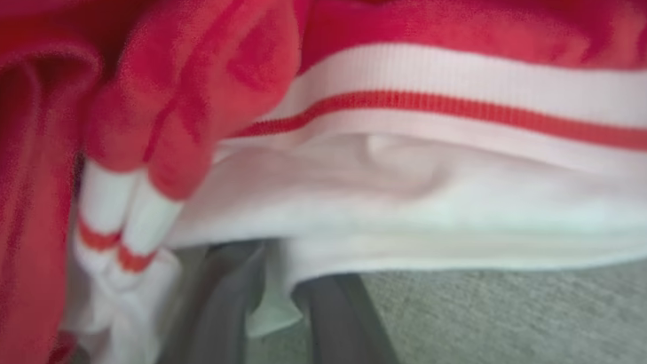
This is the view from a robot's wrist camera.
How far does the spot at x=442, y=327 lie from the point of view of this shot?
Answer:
9.4cm
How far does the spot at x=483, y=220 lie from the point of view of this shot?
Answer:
9.2cm
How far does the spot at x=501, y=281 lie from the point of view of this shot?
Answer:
9.7cm
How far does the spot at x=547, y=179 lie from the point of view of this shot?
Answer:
9.2cm
